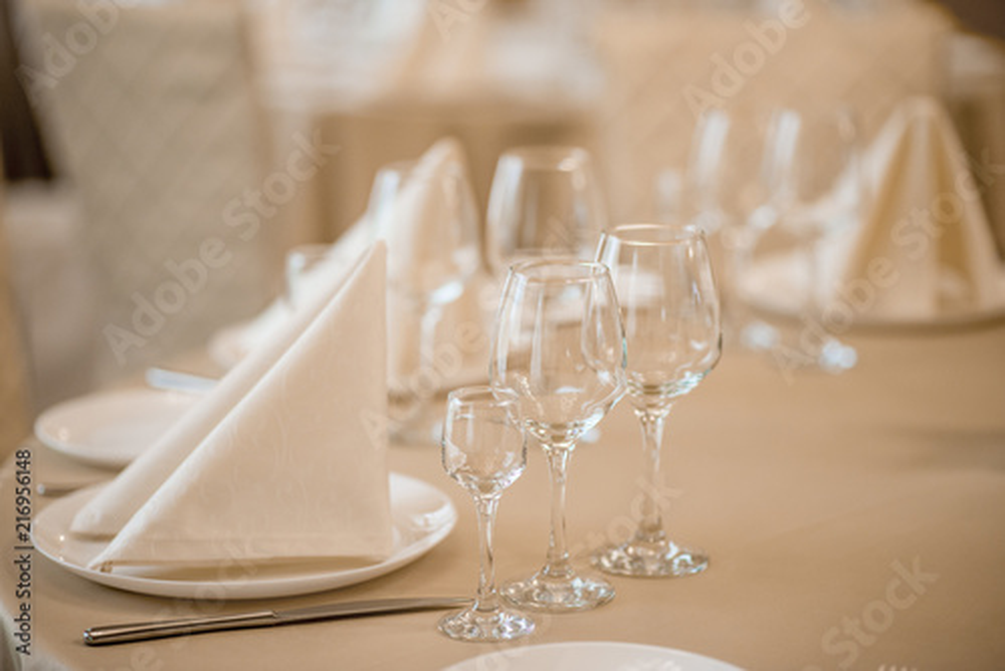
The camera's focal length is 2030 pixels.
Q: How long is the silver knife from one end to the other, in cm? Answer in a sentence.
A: It's 20.9 centimetres long.
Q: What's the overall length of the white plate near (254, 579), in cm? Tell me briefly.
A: Looks like 24.4 centimetres.
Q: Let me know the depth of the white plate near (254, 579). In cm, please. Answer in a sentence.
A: That's 116.1 centimetres.
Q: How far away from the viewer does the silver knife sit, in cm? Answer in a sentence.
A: It's roughly 112.7 centimetres from the lens.
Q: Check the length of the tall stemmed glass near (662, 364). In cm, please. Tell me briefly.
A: Around 20.6 centimetres long.
